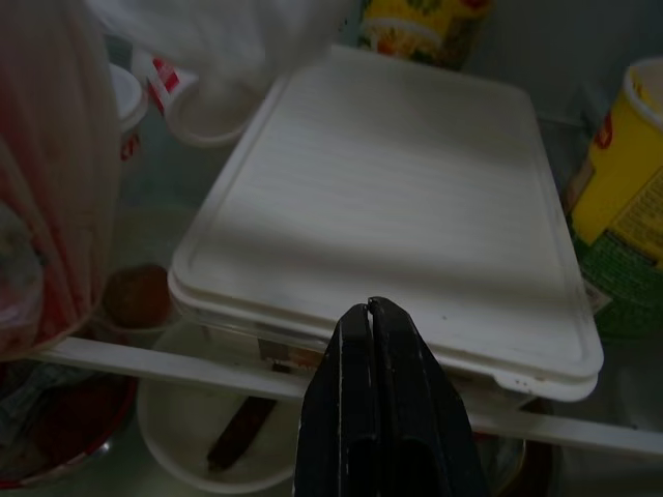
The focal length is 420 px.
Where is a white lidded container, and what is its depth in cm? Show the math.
Position in the image: (383, 187)
Edge pixels: (223, 170), (574, 254)
Size in the image = √((574 - 223)² + (254 - 170)²) = 361 px
Actual size ≈ 18.3 cm
Depth = focal length · actual size / size in the image = 420 · 18.3 / 361 = 21.3 cm
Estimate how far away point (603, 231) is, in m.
0.218
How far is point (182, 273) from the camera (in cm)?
17.3
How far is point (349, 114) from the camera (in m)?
0.262
